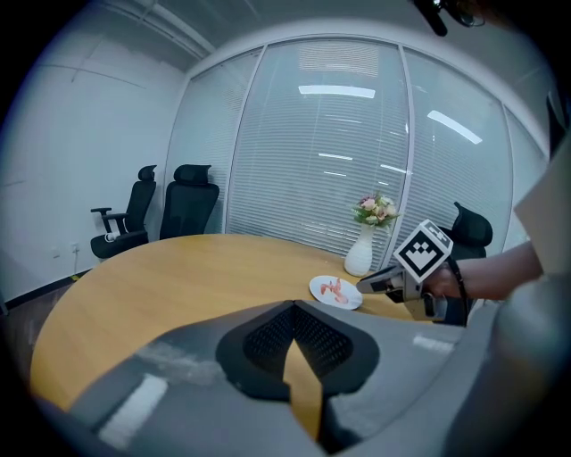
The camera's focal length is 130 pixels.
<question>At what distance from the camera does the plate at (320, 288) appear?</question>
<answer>Somewhere near 35.5 cm.</answer>
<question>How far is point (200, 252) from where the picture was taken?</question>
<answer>44.4 cm or so.</answer>
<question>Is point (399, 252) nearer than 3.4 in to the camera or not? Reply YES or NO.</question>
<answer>NO</answer>
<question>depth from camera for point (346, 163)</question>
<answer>It's about 64.4 cm away.</answer>
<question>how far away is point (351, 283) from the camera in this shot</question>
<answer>About 41.8 cm.</answer>
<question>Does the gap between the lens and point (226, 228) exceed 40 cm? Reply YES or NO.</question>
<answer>YES</answer>
